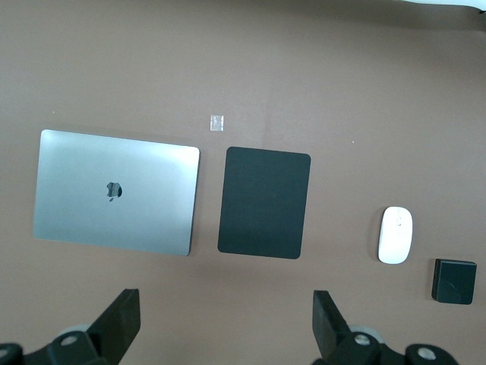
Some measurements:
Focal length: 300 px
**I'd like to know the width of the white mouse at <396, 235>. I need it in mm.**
59 millimetres

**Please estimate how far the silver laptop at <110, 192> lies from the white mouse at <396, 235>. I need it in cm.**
55.4 centimetres

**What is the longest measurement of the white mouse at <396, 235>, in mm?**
110 millimetres

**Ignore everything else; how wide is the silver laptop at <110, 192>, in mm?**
208 millimetres

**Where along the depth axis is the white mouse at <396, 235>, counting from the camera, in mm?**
563 millimetres

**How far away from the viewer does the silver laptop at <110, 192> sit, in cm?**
56.0 centimetres

